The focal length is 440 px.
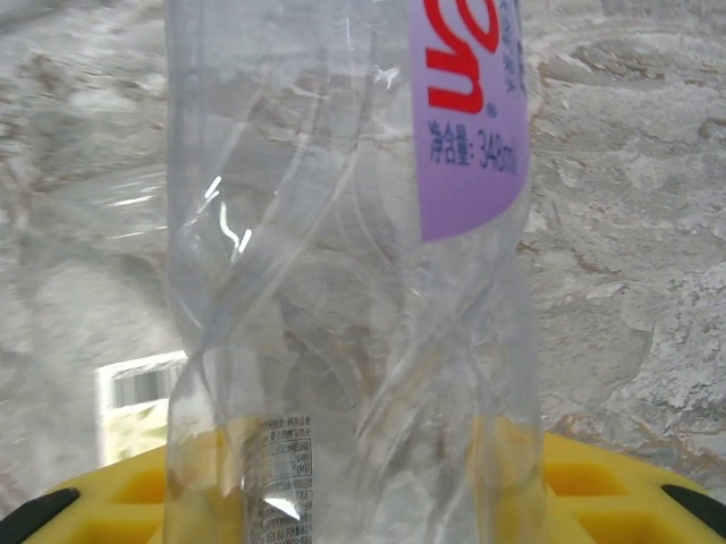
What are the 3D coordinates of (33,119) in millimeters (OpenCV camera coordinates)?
(-179, -83, 236)

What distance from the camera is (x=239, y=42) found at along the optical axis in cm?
23.0

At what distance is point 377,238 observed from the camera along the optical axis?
193 millimetres

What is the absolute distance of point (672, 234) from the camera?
176 mm

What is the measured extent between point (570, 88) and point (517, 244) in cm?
7.9

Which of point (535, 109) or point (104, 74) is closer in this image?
point (535, 109)

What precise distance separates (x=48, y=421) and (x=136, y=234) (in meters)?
0.09

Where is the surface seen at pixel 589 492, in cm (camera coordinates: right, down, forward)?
(3.6, 3.6, 7.1)

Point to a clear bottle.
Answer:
[342, 285]

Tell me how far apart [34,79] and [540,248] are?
281 mm

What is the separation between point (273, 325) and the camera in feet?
0.61

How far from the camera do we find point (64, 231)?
21.5 cm

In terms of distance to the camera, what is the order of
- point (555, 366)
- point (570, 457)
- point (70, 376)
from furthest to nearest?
1. point (70, 376)
2. point (555, 366)
3. point (570, 457)

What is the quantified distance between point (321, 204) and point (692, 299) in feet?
0.51

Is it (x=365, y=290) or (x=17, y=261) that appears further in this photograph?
(x=17, y=261)

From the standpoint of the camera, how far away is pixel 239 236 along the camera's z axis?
0.20 meters

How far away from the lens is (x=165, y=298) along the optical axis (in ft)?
0.65

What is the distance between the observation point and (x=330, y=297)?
18.8 centimetres
